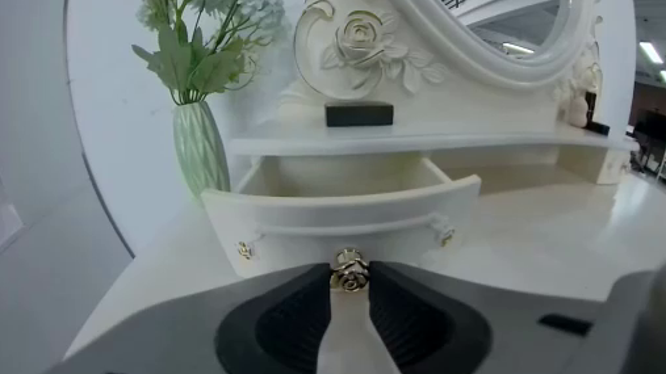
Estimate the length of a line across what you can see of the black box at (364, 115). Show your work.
Actual size ≈ 6.2 cm
Endpoints: (325, 115), (393, 115)
Size in pixels = 393 − 325 = 68 px
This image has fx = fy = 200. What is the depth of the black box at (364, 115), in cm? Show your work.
Depth = focal length × actual size / size in pixels = 200 × 6.2 / 68 = 18.2 cm
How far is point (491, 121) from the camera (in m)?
0.27
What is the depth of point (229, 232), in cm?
10.9
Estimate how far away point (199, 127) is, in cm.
17.6
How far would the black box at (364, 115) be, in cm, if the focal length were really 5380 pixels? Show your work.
Depth = focal length × actual size / size in pixels = 5380 × 6.2 / 68 = 490.5 cm
